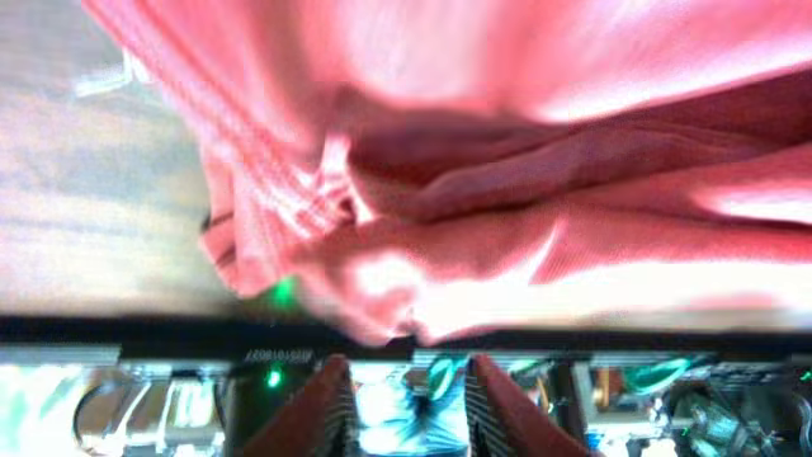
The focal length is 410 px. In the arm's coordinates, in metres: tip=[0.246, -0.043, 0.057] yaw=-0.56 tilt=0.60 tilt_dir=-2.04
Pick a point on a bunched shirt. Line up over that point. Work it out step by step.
Bunched shirt: pixel (509, 191)
Where the gripper would land: (395, 160)
Offset right in the picture ≈ 0.037 m
Offset up in the picture ≈ -0.011 m
Picture right, in the arm's axes = (cos(yaw), sin(yaw)) = (cos(-0.56), sin(-0.56)) = (0.847, -0.531)
Picture up, in the arm's axes = (-sin(yaw), cos(yaw)) = (0.531, 0.847)
Move = offset right · picture right + offset up · picture up = 0.037 · (0.847, -0.531) + (-0.011) · (0.531, 0.847) = (0.025, -0.029) m
Goal = tip + move = (0.246, -0.043) + (0.025, -0.029) = (0.271, -0.072) m
Length of the move = √(0.025² + (-0.029)²) = 0.038 m
Already lined up (within 0.02 m)? 0.038 ≥ 0.02, so no
